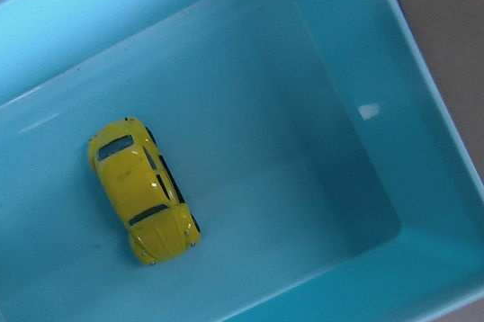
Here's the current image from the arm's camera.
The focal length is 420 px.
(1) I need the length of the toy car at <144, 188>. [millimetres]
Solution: Around 105 millimetres.
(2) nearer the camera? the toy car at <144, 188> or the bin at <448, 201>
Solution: The bin.
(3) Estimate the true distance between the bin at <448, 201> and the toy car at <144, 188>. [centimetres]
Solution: Around 18.0 centimetres.
